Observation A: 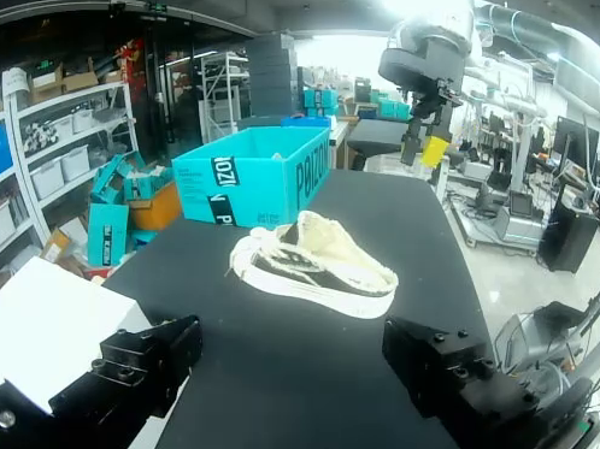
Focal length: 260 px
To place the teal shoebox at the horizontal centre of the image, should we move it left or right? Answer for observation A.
Right

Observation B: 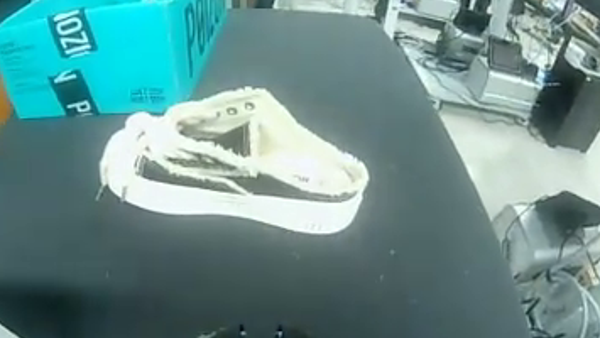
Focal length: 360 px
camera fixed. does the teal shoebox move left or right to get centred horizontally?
Right

